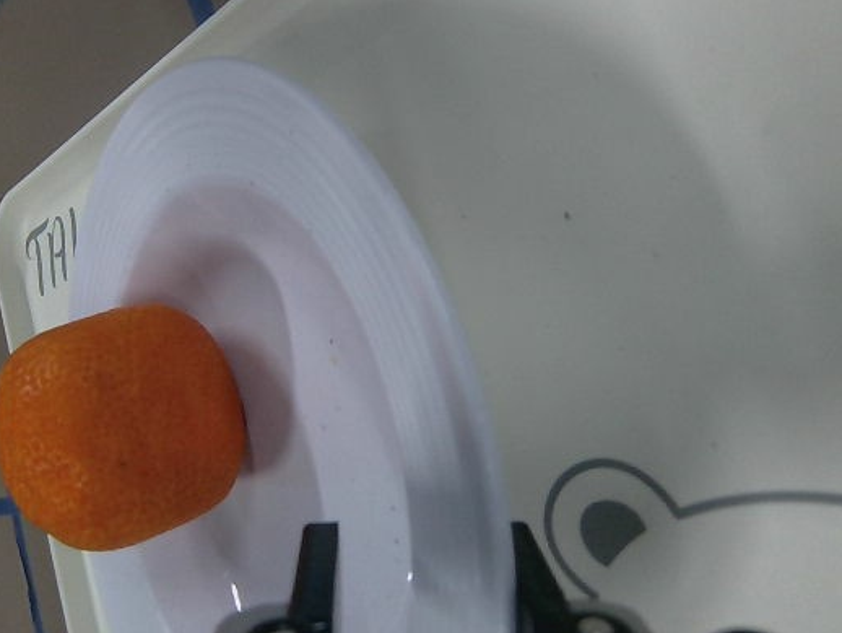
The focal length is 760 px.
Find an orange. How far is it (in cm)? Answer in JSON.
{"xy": [121, 433], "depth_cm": 21.9}
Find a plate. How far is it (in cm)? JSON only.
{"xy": [241, 210], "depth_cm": 21.0}
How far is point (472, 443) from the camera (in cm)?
13.3
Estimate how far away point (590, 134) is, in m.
0.172
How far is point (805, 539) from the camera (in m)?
0.151
